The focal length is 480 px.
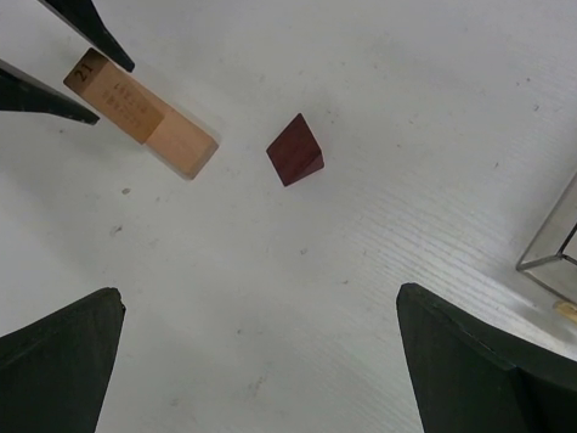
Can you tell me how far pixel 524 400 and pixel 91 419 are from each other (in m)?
0.102

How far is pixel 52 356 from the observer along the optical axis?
101mm

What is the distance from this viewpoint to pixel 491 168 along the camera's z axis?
297mm

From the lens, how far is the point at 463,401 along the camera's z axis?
0.097m

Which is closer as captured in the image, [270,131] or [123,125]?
[123,125]

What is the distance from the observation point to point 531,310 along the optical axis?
27.8cm

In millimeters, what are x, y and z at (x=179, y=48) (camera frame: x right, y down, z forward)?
(-78, -120, 344)

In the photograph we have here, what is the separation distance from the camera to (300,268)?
0.986 ft

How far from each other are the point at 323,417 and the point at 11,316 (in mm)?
221

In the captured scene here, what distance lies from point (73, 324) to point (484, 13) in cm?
31.4

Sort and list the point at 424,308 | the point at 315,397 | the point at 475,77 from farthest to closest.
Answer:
the point at 475,77 > the point at 315,397 > the point at 424,308

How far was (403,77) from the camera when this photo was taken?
316mm

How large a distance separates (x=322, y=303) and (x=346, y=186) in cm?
7.5

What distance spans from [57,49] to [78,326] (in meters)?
0.313

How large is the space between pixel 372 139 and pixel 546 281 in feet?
0.431

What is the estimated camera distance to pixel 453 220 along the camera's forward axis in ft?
0.964

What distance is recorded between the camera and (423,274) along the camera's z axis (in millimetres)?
290

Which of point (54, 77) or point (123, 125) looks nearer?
point (123, 125)

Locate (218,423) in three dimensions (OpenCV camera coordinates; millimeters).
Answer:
(-43, 127, 288)

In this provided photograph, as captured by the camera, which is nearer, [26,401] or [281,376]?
[26,401]

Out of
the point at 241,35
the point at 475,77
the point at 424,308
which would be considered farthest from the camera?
the point at 241,35

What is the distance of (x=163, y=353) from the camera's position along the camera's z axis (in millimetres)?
301

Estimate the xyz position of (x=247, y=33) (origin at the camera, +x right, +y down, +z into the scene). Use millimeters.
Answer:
(-29, -127, 339)
